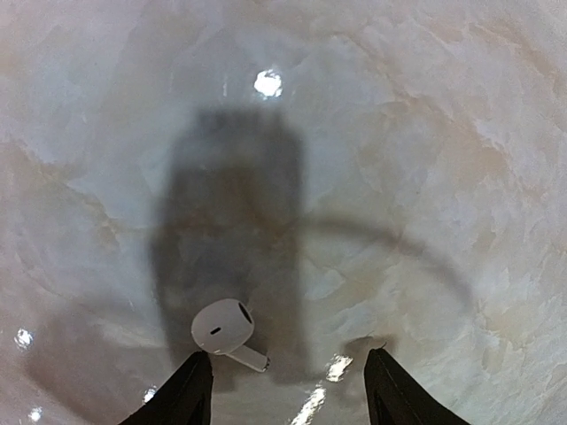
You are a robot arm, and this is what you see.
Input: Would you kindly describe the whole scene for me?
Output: A white wireless earbud lies on a shiny, marble-patterned surface in cream and grey tones. Two dark gripper fingers reach in from the bottom edge, and a soft shadow falls across the surface. Several bright light reflections are also visible.
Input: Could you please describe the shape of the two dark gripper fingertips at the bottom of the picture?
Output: They are tapered, narrowing toward blunt tips with ridged edges.
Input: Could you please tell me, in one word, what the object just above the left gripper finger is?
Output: Earbud
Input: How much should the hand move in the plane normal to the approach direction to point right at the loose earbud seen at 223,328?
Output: left by 2.0cm, up by 1.8cm
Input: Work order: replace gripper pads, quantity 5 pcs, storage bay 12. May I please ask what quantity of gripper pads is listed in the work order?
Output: 5 pcs
